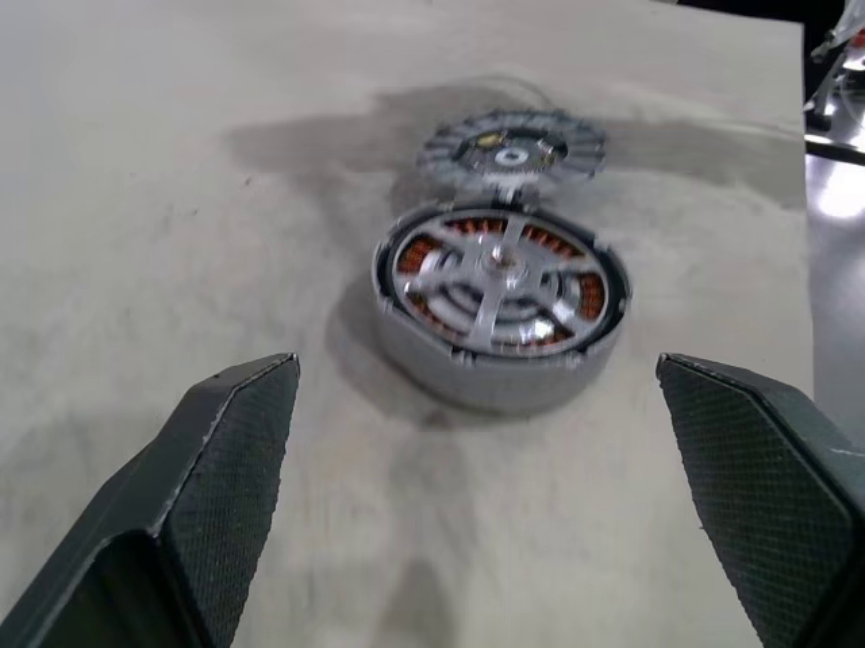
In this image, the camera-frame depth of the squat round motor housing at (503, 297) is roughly 0.198 m.
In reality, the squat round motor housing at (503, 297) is 0.090 m wide.
